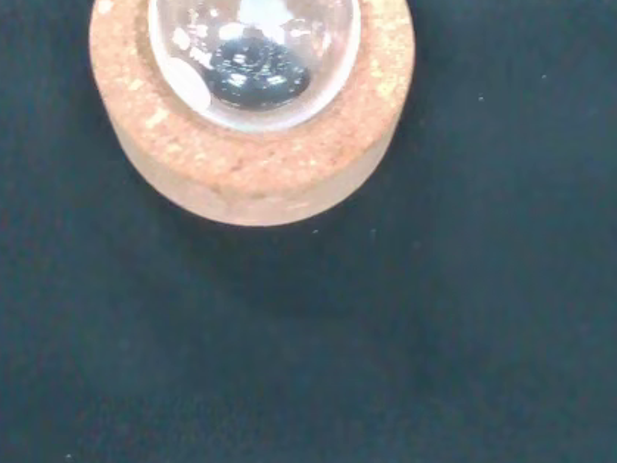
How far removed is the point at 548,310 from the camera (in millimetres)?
234

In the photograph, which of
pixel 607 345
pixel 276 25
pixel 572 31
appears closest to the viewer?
pixel 276 25

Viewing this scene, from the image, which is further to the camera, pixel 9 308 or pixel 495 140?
pixel 495 140

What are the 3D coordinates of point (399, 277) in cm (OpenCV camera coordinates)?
(2.4, 1.2, 23.5)

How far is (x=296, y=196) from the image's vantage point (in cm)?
22.1

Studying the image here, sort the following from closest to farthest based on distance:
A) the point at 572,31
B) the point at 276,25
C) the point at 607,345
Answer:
the point at 276,25 → the point at 607,345 → the point at 572,31

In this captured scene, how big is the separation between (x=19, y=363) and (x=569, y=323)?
13.9 centimetres

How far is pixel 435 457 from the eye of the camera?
22.1cm

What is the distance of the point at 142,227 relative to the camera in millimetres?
235

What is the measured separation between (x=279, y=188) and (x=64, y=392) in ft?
0.238

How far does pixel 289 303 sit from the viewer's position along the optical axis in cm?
23.1

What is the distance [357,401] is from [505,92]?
9.7 centimetres

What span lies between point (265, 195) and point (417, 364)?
0.192 ft

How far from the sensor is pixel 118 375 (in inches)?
8.80

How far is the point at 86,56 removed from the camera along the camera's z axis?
0.248 metres

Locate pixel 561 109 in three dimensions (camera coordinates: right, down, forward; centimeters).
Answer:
(7.1, -3.4, 25.2)

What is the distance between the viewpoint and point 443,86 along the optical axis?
0.826 ft

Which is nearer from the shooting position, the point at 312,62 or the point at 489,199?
the point at 312,62

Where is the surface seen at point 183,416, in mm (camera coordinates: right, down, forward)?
(-31, 45, 221)

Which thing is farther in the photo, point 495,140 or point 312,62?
point 495,140

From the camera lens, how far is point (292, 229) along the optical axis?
0.780ft

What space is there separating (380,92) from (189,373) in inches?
3.32

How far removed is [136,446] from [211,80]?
9.0 cm
